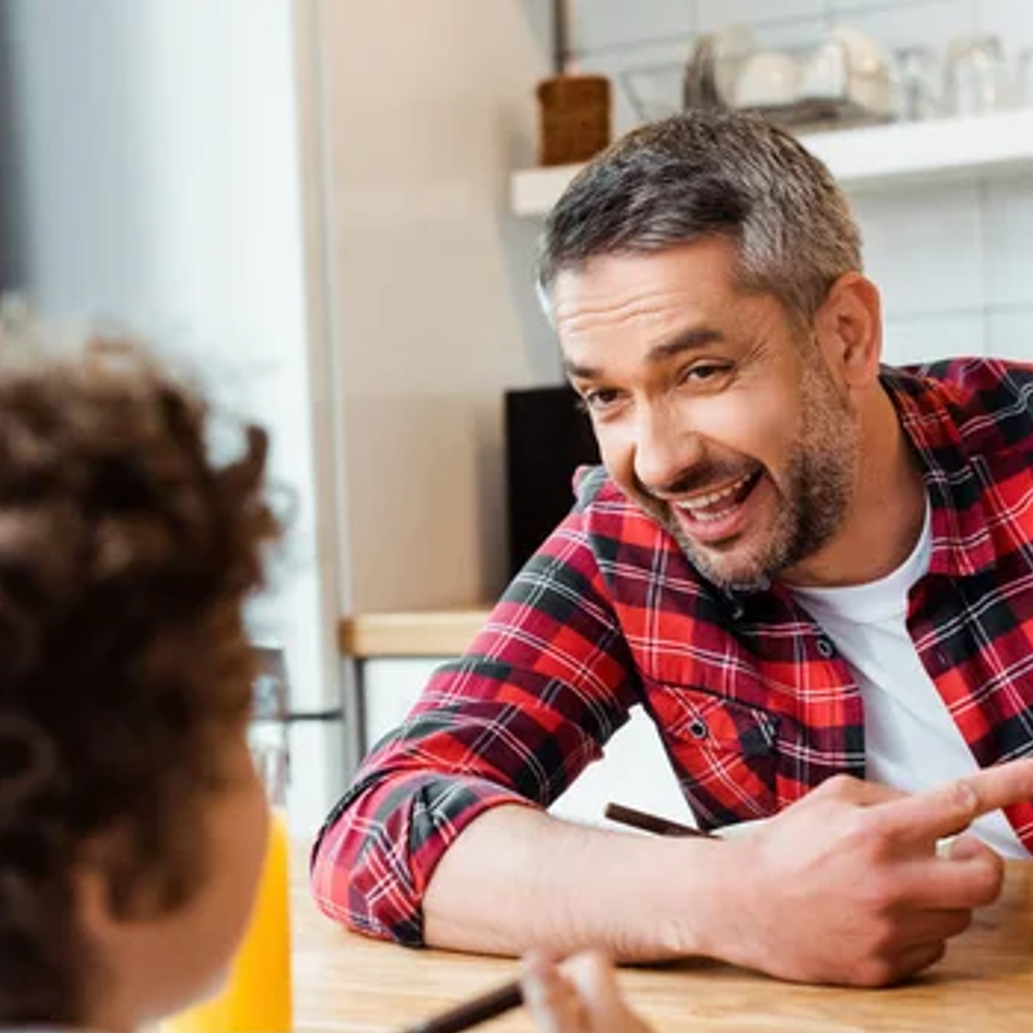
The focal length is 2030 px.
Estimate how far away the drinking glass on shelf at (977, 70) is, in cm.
280.5
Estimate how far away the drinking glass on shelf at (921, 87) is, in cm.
287.5
